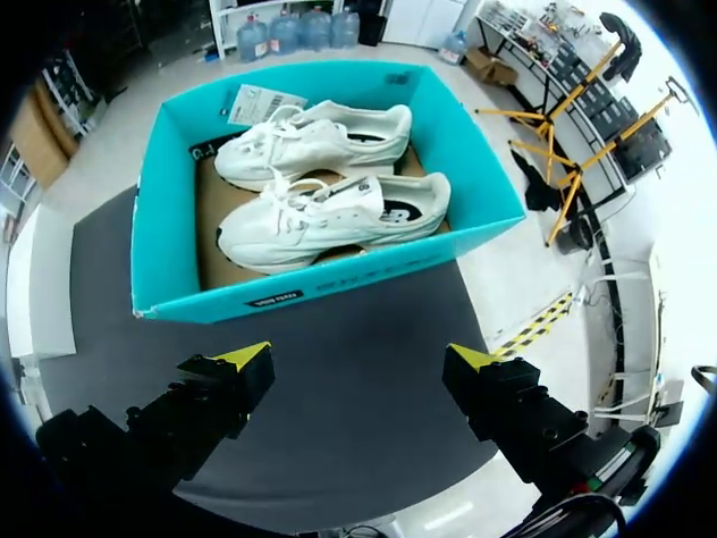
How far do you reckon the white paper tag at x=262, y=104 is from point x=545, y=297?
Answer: 181.5 cm
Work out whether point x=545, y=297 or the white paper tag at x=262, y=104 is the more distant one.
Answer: Point x=545, y=297
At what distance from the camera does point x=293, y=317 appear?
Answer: 30.7 cm
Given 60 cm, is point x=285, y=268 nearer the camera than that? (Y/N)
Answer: Y
